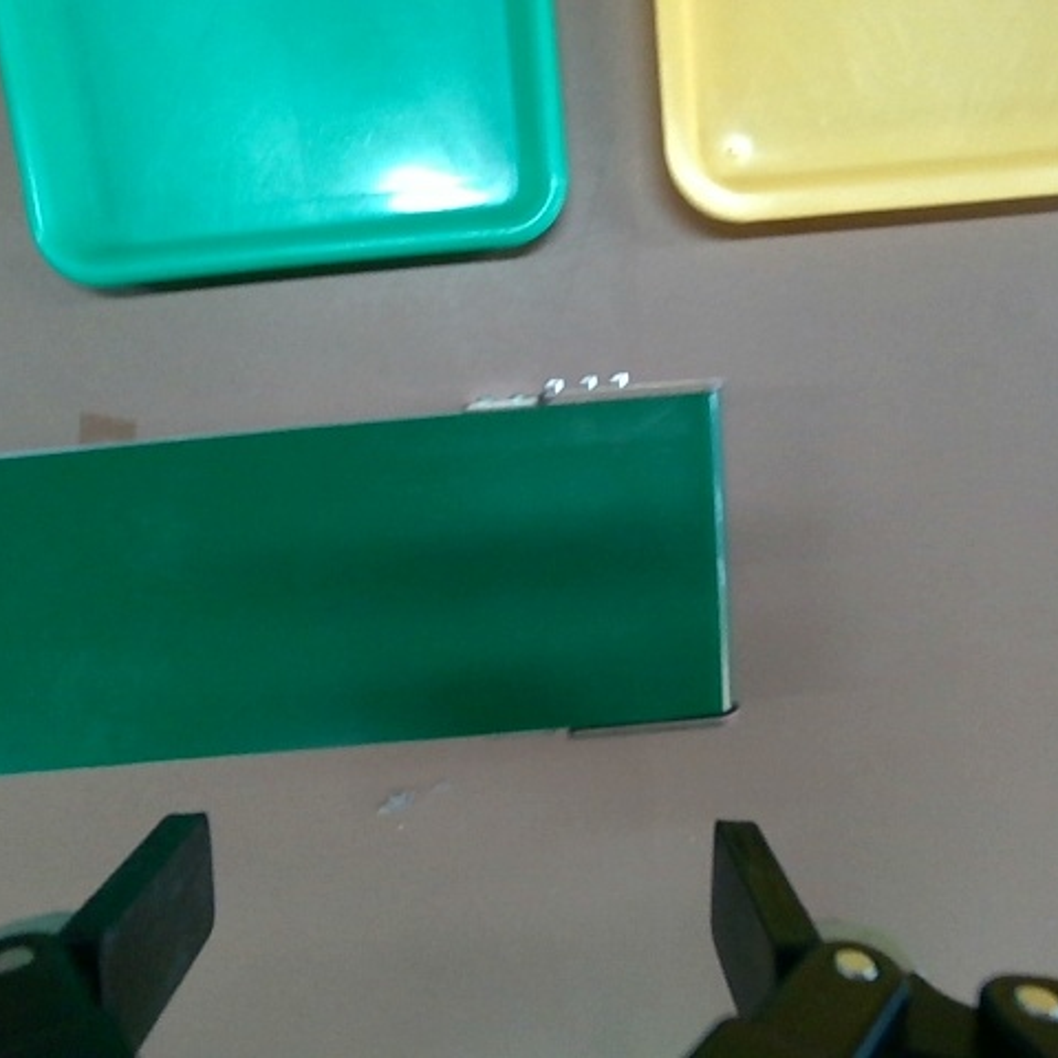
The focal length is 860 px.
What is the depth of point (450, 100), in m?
0.411
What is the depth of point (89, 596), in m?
0.384
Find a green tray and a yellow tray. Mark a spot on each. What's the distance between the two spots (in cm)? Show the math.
Green tray: pixel (219, 137), depth ≈ 41.4 cm
Yellow tray: pixel (807, 109), depth ≈ 41.3 cm
Offset across the image ≈ 28.8 cm
Depth offset = 41.4 - 41.3 = 0.1 cm
Distance = sqrt(offset across the image^2 + depth offset^2) = sqrt(28.8^2 + 0.1^2) = 28.8 cm
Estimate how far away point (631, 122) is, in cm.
41.5
